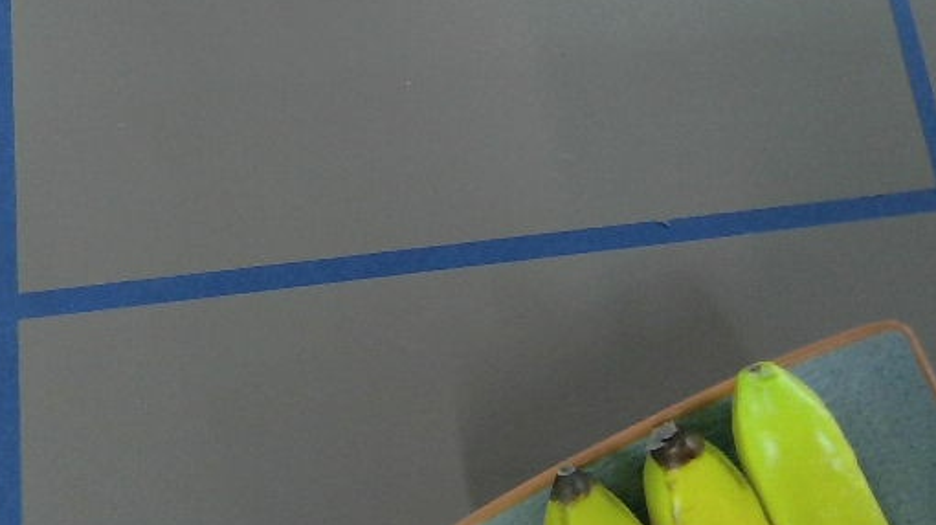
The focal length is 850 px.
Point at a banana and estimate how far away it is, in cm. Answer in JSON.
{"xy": [795, 452], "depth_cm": 26.9}
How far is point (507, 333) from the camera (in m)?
0.354
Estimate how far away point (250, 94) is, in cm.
36.4
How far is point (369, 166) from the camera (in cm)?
36.3
